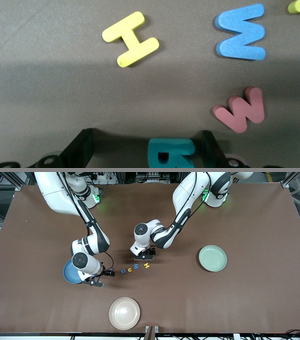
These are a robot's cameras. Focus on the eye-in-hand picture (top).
From the fingertips, the distance to the teal letter seen at 170,155 comes to 34 millimeters.
